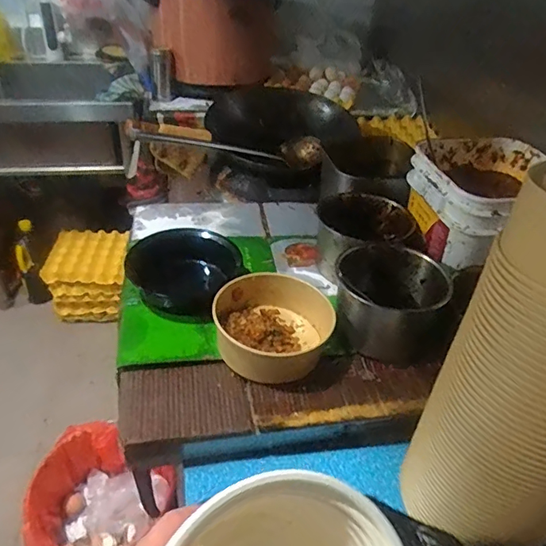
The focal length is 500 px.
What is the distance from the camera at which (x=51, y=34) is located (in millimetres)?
1840

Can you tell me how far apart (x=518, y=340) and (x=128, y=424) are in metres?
0.43

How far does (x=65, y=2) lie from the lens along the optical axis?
174.4 centimetres

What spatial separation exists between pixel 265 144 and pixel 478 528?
1216 millimetres

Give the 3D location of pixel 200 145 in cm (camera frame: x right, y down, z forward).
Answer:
(-17.3, -30.3, 118.6)

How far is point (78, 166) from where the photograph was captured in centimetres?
167.1

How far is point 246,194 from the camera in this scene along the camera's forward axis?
1.25m

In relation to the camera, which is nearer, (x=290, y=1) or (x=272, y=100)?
(x=272, y=100)

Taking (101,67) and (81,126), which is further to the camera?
(101,67)

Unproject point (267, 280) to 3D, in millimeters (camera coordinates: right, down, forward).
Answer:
(-8, 11, 727)

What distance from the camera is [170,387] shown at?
639mm

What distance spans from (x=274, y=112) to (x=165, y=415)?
105.6 centimetres

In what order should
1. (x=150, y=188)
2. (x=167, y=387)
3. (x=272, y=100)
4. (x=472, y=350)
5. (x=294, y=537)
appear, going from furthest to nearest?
1. (x=150, y=188)
2. (x=272, y=100)
3. (x=167, y=387)
4. (x=472, y=350)
5. (x=294, y=537)

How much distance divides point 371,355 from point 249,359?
0.17 meters

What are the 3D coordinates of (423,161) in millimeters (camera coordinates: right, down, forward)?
(232, -172, 769)

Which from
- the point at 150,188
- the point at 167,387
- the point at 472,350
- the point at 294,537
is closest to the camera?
the point at 294,537

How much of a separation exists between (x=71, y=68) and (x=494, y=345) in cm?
184.0

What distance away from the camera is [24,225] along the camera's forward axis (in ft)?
6.08

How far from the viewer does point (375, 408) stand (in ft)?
2.03

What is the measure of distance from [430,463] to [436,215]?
36.9cm

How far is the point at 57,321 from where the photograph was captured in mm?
1895

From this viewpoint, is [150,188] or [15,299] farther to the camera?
[15,299]

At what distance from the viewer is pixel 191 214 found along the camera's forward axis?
0.98m
